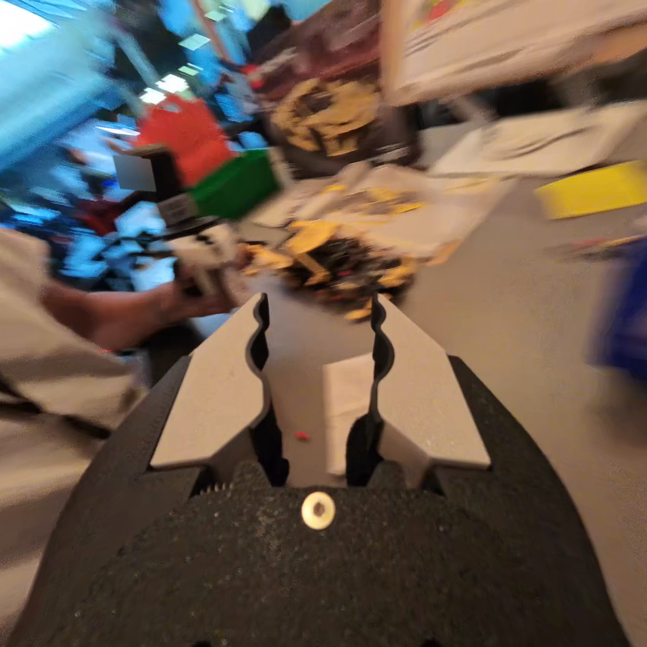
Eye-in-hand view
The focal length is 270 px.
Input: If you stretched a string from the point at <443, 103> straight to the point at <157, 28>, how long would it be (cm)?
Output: About 603.0 cm
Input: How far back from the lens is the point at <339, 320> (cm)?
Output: About 34.8 cm
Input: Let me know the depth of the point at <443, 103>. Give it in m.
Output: About 0.738 m
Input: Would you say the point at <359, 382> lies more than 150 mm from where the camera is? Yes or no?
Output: Yes
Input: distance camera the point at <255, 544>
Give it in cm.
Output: About 4.5 cm
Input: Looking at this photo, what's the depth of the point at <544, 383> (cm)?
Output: About 20.7 cm
